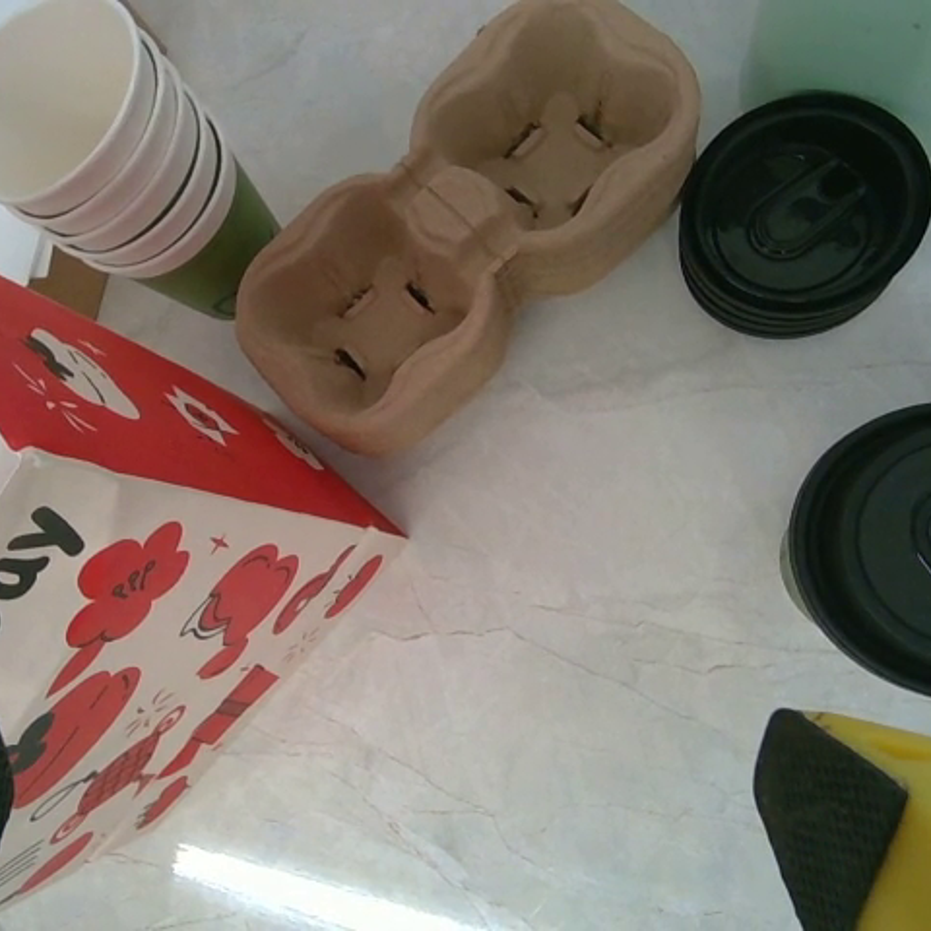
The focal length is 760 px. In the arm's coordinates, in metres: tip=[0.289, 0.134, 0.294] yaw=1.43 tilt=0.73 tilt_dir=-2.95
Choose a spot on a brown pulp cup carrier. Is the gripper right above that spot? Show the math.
Brown pulp cup carrier: at (547, 160)
Where the gripper would land: (550, 670)
Gap right in the image: about 0.018 m
Gap up in the image: about 0.231 m
Image right, in the arm's axes = (cos(yaw), sin(yaw)) = (cos(1.43), sin(1.43)) = (0.140, 0.990)
Image up, in the arm's axes = (-sin(yaw), cos(yaw)) = (-0.990, 0.140)
Move = gap right * image right + gap up * image up = 0.018 * (0.140, 0.990) + 0.231 * (-0.990, 0.140) = (-0.226, 0.050) m
Goal = tip + move = (0.289, 0.134) + (-0.226, 0.050) = (0.063, 0.184) m
Length of the move = sqrt((-0.226)^2 + 0.050^2) = 0.231 m
Lined up (within 0.02 m)? 0.231 >= 0.02, so no
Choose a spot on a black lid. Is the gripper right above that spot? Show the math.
Black lid: at (811, 194)
Where the gripper would land: (550, 670)
Gap right in the image: about 0.124 m
Gap up in the image: about 0.194 m
Image right, in the arm's axes = (cos(yaw), sin(yaw)) = (cos(1.43), sin(1.43)) = (0.140, 0.990)
Image up, in the arm's axes = (-sin(yaw), cos(yaw)) = (-0.990, 0.140)
Move = gap right * image right + gap up * image up = 0.124 * (0.140, 0.990) + 0.194 * (-0.990, 0.140) = (-0.175, 0.150) m
Goal = tip + move = (0.289, 0.134) + (-0.175, 0.150) = (0.114, 0.284) m
Length of the move = sqrt((-0.175)^2 + 0.150^2) = 0.230 m
Lined up (within 0.02 m)? 0.230 >= 0.02, so no
